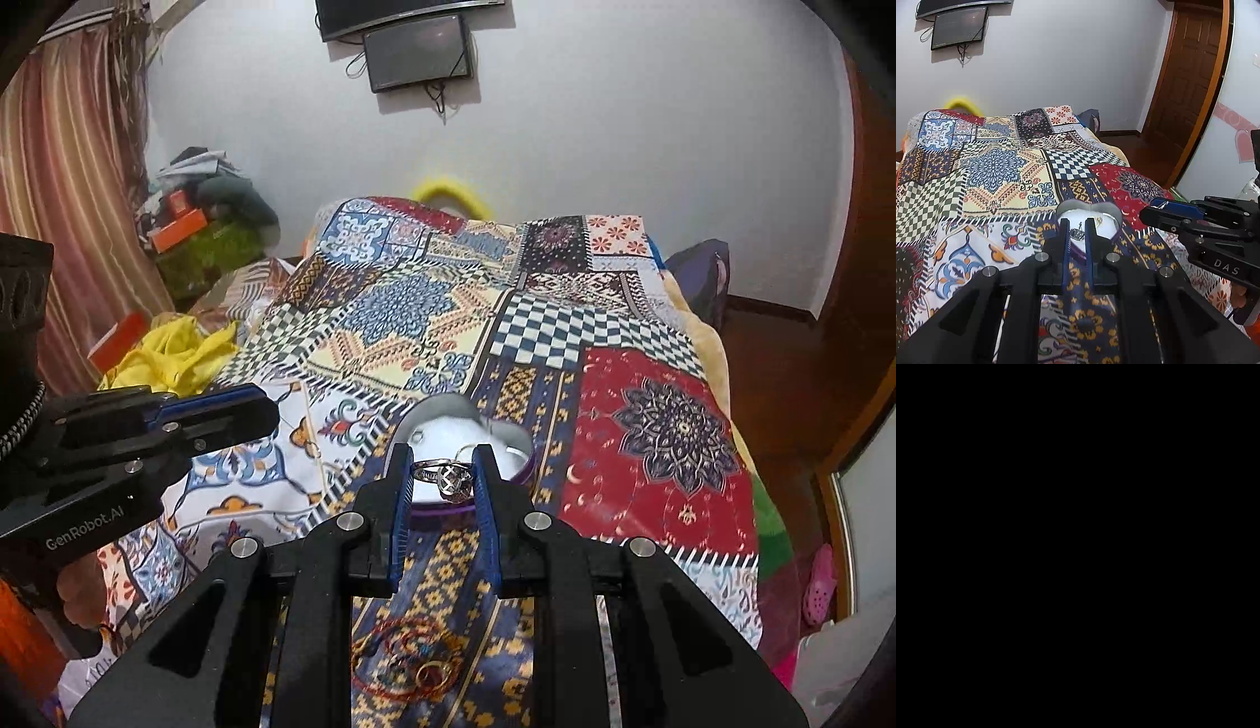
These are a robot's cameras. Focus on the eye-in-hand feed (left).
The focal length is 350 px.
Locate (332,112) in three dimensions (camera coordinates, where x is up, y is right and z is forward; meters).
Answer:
(1.104, -0.444, 1.127)

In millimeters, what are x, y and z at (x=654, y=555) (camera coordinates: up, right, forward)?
(-43, 50, 60)

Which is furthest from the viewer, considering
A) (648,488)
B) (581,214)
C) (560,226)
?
(581,214)

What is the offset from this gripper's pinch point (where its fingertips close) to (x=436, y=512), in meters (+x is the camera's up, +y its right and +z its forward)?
(-0.046, -0.001, 0.060)

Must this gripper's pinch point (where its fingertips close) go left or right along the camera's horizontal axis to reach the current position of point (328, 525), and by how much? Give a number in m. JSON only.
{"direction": "left", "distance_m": 0.027}

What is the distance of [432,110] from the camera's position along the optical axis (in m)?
1.07

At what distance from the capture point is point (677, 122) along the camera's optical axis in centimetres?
81.3

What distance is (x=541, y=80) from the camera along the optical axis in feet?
2.92

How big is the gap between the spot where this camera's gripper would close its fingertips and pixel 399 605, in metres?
0.11

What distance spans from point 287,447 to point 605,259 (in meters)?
0.60

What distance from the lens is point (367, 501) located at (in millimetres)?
87

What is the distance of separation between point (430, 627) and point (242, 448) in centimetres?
19.9

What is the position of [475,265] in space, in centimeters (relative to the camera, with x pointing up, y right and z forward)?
(17.6, 6.5, 56.3)

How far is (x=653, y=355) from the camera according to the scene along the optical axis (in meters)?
0.31

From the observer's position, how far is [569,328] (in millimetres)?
342

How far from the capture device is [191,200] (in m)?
1.15

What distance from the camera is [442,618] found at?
15.6 centimetres

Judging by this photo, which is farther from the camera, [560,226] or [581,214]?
[581,214]

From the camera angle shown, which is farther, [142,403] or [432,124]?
[432,124]

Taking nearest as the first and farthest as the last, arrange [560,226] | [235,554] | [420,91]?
1. [235,554]
2. [560,226]
3. [420,91]

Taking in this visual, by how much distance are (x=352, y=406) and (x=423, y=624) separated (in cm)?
19.6

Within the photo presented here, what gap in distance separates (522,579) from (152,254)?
191.2 cm

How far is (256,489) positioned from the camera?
22.6cm

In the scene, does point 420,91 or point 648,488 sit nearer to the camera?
point 648,488

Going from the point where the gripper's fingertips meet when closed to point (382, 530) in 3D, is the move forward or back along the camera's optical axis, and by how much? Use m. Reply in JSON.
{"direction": "back", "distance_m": 0.052}

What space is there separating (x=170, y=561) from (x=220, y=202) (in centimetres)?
166.1

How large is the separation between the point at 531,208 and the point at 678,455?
1.30 meters
